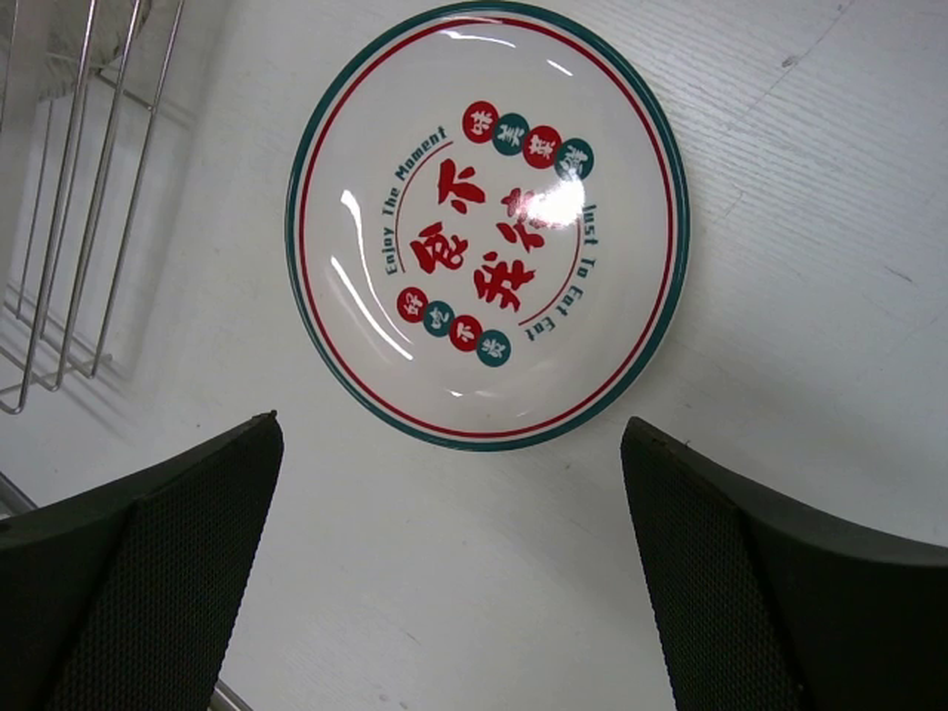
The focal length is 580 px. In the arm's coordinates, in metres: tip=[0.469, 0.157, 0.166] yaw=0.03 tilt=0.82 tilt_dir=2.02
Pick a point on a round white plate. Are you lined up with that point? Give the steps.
Round white plate: at (489, 200)
Spot straight below the gripper: (573, 362)
Offset right in the picture ≈ -0.044 m
Offset up in the picture ≈ 0.074 m
Picture right, in the arm's axes = (cos(yaw), sin(yaw)) = (cos(0.03), sin(0.03)) = (1.000, 0.030)
Picture up, in the arm's axes = (-sin(yaw), cos(yaw)) = (-0.030, 1.000)
Move = offset right × picture right + offset up × picture up = -0.044 × (1.000, 0.030) + 0.074 × (-0.030, 1.000) = (-0.046, 0.073) m
New position = tip + move = (0.469, 0.157) + (-0.046, 0.073) = (0.423, 0.230) m
Distance to move = √((-0.046)² + 0.073²) = 0.086 m
Lined up (within 0.02 m)? 0.086 ≥ 0.02, so no
